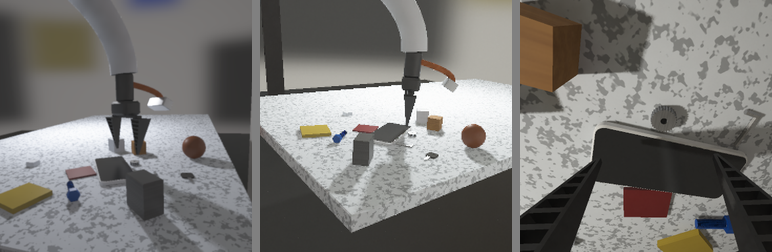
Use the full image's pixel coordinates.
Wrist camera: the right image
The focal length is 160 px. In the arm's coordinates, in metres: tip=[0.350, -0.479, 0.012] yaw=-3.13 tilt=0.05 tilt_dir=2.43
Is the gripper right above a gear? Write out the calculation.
Gear: at (664, 123)
Going straight down, the gripper lands at: (657, 136)
Offset right in the picture ≈ 0.007 m
Offset up in the picture ≈ 0.013 m
Picture right, in the arm's axes = (cos(yaw), sin(yaw)) = (cos(-3.13), sin(-3.13)) = (-1.000, -0.012)
Picture up, in the arm's axes = (-sin(yaw), cos(yaw)) = (0.012, -1.000)
Move = offset right × picture right + offset up × picture up = 0.007 × (-1.000, -0.012) + 0.013 × (0.012, -1.000) = (-0.007, -0.013) m
Goal = tip + move = (0.350, -0.479) + (-0.007, -0.013) = (0.343, -0.492) m
Distance to move = √((-0.007)² + (-0.013)²) = 0.015 m
Lined up (within 0.02 m)? 0.015 < 0.02, so yes
